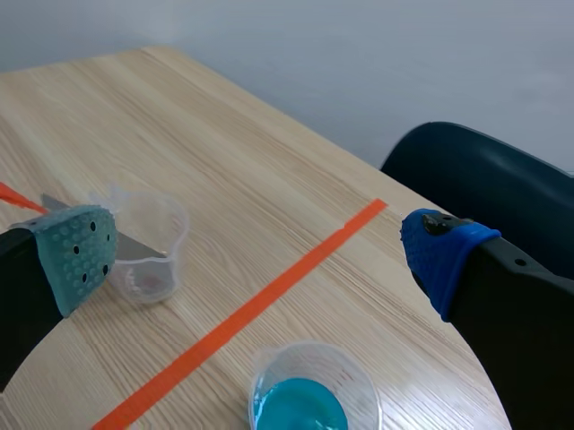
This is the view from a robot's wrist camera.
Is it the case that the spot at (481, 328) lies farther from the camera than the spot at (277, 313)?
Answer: no
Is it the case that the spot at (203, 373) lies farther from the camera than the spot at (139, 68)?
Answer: no
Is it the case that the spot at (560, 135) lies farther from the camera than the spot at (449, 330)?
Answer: yes
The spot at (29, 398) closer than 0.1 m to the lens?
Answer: no
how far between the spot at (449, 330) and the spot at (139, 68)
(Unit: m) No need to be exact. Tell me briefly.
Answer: About 0.73 m, straight-line.
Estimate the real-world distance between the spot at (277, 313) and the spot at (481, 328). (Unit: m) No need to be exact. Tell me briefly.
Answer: About 0.32 m apart.
